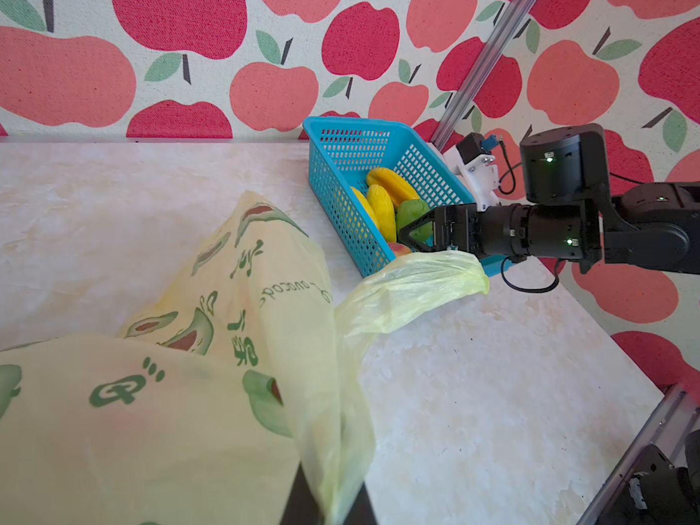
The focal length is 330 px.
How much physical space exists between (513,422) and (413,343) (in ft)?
0.528

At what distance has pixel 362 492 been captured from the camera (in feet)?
0.233

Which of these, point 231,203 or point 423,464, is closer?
point 423,464

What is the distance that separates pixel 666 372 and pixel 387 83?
0.781m

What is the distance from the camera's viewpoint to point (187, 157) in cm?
53.6

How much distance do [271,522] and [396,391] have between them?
0.220m

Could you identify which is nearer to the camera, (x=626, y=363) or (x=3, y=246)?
(x=3, y=246)

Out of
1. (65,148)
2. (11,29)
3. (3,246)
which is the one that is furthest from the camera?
(65,148)

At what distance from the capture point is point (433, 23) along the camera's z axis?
70.1 cm

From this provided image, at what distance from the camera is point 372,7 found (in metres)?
0.605

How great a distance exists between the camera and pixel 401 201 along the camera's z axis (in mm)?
625

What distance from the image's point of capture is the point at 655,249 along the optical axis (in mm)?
291

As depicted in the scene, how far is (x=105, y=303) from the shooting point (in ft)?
1.162

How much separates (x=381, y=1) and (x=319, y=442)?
2.377 ft

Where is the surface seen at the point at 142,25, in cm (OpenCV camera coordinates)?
(-29.6, -31.6, 44.1)

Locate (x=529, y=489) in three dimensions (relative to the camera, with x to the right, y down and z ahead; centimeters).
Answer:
(21.4, 25.4, 42.9)

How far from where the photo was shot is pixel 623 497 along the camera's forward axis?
459 millimetres

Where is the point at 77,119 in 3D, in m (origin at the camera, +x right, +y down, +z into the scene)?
(-0.421, -0.206, 0.478)

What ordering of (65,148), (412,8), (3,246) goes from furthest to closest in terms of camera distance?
(412,8), (65,148), (3,246)

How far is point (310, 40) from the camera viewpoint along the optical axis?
588 millimetres

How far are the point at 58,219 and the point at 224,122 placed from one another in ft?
1.066

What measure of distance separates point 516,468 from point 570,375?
0.219 m
